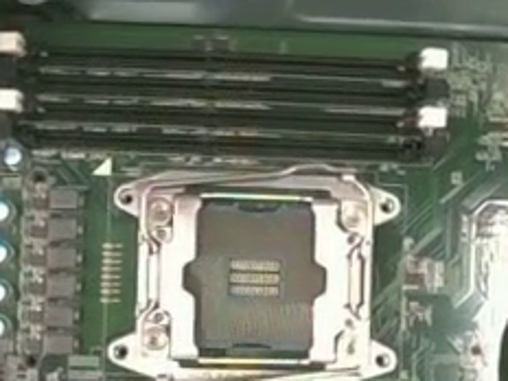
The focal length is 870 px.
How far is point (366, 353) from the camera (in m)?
0.313
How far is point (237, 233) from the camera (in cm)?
31.4
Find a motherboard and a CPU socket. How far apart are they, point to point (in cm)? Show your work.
Motherboard: at (152, 296), depth: about 31.1 cm
CPU socket: at (252, 259), depth: about 31.4 cm
Gap in the image plane: about 3.9 cm
Depth gap = 31.4 - 31.1 = 0.3 cm
Distance = sqrt(gap in the image plane^2 + depth gap^2) = sqrt(3.9^2 + 0.3^2) = 3.9 cm
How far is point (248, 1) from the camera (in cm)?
29.8
